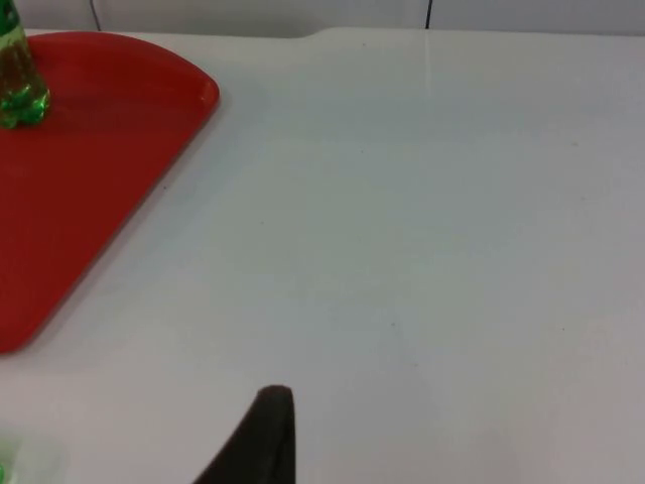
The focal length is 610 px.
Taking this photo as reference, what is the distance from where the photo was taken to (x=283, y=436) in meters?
0.09

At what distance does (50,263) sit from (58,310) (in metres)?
0.05

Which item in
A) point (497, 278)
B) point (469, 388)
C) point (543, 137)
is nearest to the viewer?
point (469, 388)

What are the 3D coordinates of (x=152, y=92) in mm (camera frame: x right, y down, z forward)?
(-174, -173, 638)

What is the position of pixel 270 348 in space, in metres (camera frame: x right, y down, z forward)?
(-0.037, 0.065, 0.445)

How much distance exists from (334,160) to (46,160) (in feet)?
0.87

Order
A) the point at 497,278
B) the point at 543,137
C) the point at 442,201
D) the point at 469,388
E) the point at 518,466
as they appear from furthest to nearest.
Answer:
the point at 543,137 → the point at 442,201 → the point at 497,278 → the point at 469,388 → the point at 518,466

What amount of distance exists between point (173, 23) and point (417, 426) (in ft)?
1.87

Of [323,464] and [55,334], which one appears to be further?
[55,334]

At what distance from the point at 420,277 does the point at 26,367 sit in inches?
11.70

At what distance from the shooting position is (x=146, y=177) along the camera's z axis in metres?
0.56

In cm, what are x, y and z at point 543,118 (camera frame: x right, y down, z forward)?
(22.0, -14.0, 61.3)

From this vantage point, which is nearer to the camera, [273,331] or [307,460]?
[307,460]

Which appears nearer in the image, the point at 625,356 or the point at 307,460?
the point at 307,460

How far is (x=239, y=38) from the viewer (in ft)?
2.34

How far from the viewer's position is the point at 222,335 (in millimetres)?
453

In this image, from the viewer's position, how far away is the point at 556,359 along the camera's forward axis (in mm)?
438

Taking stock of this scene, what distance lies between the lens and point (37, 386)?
428 mm

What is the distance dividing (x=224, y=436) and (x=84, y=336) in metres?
0.14

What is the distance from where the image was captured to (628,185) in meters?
0.55

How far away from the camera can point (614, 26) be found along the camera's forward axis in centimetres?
71.1

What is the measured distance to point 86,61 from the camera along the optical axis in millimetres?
662

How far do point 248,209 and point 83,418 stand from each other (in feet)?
0.71
